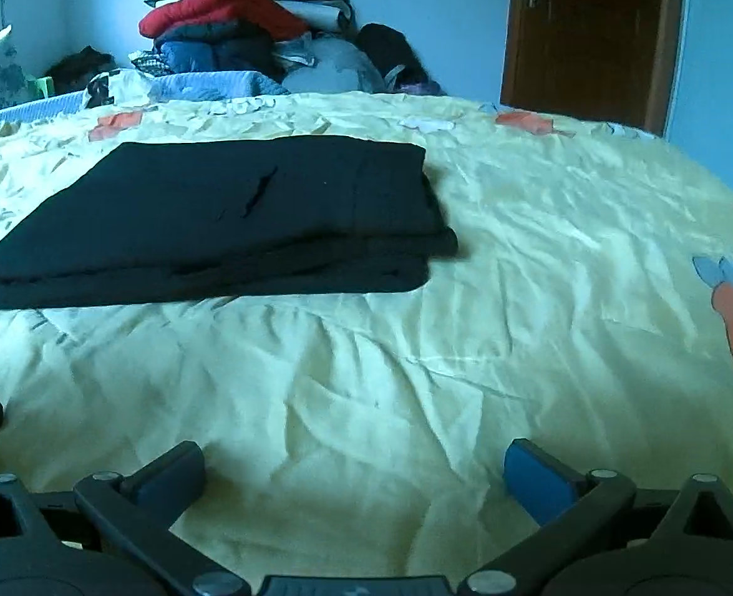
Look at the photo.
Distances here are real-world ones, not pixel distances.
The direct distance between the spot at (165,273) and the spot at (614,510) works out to 20.9 cm.
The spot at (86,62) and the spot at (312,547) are 302.4 cm apart.
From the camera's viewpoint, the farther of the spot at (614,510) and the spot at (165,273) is the spot at (165,273).
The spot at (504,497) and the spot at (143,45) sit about 299.9 cm from each other.
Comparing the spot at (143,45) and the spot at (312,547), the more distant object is the spot at (143,45).
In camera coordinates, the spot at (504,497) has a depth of 13.3 cm.
